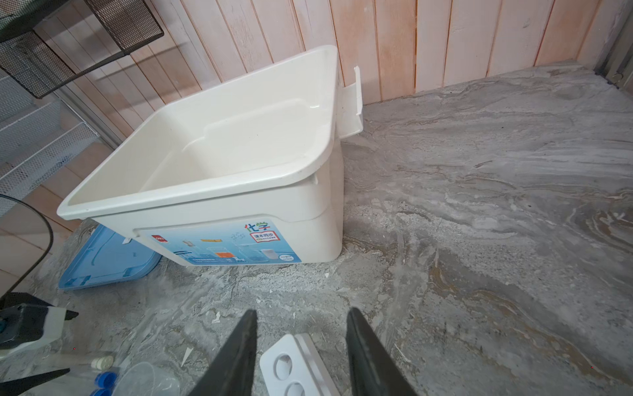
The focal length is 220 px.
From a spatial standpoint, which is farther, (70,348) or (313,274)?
(70,348)

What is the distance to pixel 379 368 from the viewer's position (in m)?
0.06

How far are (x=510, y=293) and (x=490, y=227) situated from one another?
69 millimetres

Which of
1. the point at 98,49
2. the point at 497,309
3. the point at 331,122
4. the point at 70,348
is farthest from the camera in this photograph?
the point at 98,49

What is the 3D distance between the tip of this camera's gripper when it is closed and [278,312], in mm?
194

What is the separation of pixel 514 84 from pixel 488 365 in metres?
0.42

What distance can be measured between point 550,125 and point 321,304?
384 mm

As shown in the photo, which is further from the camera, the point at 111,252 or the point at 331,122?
the point at 111,252

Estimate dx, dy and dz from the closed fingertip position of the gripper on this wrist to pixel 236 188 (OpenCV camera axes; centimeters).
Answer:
(-4.6, -5.4, 6.9)

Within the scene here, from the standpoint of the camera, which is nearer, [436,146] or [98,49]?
[436,146]

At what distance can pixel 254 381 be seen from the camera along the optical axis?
0.197 ft

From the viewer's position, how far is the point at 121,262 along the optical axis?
42.6 cm

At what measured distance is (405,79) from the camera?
1.467 feet

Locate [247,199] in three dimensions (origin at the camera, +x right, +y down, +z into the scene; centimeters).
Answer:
(-4.6, 0.4, 18.8)

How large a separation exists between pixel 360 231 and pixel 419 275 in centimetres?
8.5

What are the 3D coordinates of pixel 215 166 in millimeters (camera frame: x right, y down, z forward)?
(-175, -52, 453)

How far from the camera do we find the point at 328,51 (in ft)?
0.91

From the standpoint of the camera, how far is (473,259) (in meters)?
0.23

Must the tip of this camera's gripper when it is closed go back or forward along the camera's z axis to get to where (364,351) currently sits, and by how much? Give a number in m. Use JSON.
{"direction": "back", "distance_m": 0.025}

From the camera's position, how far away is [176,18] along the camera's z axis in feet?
1.52

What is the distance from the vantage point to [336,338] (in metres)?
0.23

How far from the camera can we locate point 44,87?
20.08 inches

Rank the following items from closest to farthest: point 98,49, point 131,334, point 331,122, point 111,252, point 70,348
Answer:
point 331,122 < point 131,334 < point 70,348 < point 111,252 < point 98,49

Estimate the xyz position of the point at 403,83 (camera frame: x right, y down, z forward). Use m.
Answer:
(0.211, -0.213, 0.453)

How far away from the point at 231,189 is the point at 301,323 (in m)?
0.17

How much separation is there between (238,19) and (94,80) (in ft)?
1.58

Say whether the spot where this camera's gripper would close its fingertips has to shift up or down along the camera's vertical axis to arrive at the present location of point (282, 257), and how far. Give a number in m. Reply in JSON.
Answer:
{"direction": "down", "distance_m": 0.025}
